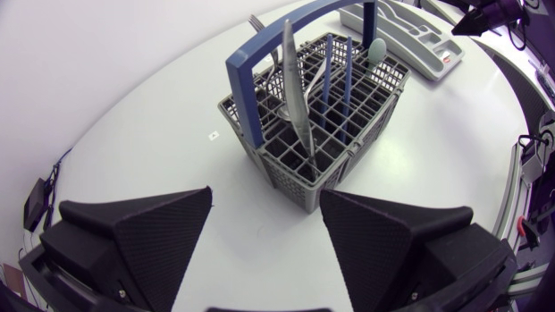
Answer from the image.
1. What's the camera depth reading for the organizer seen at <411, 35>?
about 37.2 cm
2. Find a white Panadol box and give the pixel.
can't see any white Panadol box
